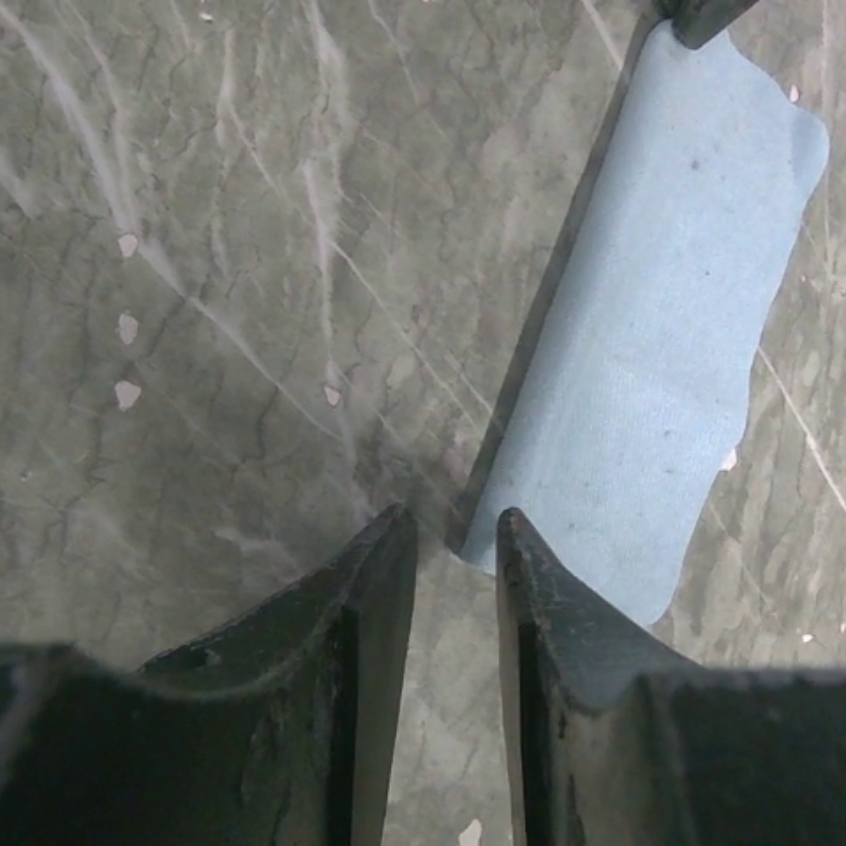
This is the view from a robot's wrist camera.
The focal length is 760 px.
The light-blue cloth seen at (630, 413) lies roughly 5 cm from the fingertips.
